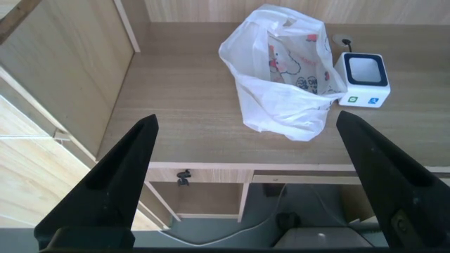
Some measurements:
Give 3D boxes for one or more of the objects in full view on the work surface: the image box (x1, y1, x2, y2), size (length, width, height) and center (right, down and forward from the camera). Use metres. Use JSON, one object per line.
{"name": "white plastic bag", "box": [219, 4, 346, 141], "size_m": [0.283, 0.236, 0.112], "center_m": [0.116, -0.107, 0.494]}

